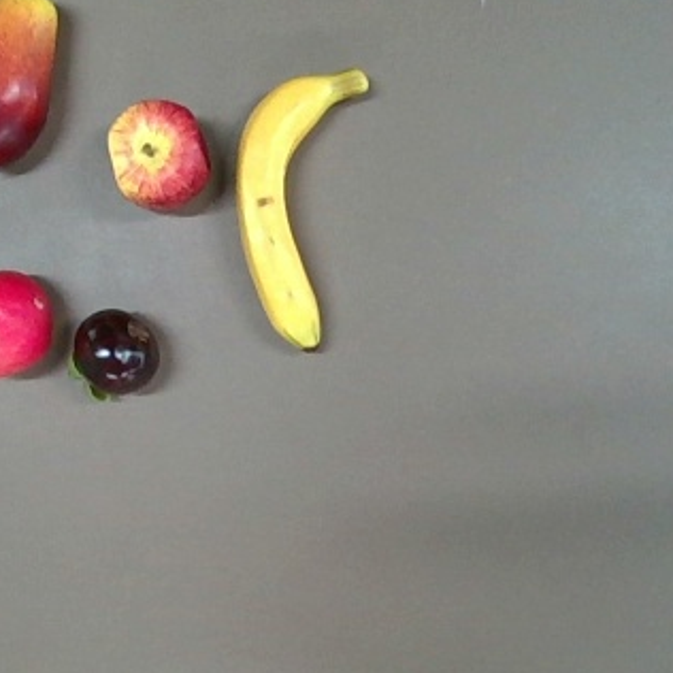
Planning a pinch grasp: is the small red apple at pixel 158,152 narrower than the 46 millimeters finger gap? No.
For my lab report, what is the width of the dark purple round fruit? About 59 millimeters.
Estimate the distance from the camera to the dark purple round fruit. About 566 millimeters.
